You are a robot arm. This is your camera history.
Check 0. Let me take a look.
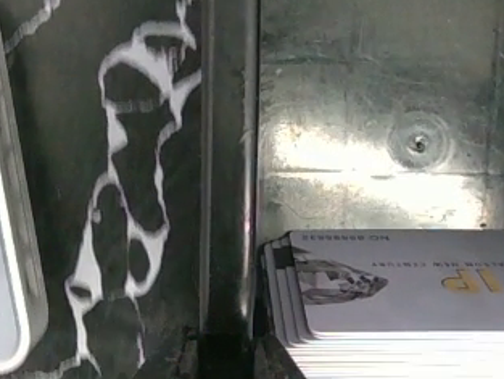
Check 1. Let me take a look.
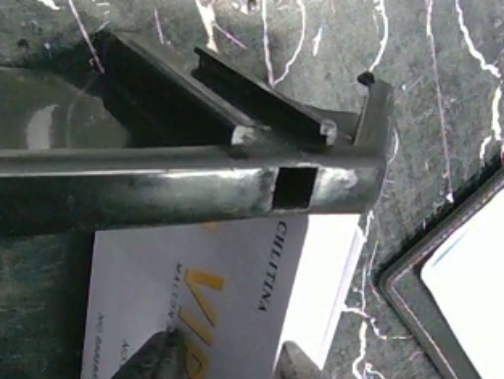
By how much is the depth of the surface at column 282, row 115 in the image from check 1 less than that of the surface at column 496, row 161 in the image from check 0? 0.084 m
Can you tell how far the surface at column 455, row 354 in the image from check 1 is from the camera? approximately 0.269 m
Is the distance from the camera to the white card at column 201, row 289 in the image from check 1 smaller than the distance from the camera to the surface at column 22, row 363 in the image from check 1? yep
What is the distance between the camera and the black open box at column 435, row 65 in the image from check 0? approximately 0.199 m
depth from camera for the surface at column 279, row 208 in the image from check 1 approximately 0.106 m
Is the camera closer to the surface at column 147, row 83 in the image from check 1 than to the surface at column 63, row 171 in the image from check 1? nope
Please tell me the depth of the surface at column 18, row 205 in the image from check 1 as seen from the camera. approximately 0.084 m
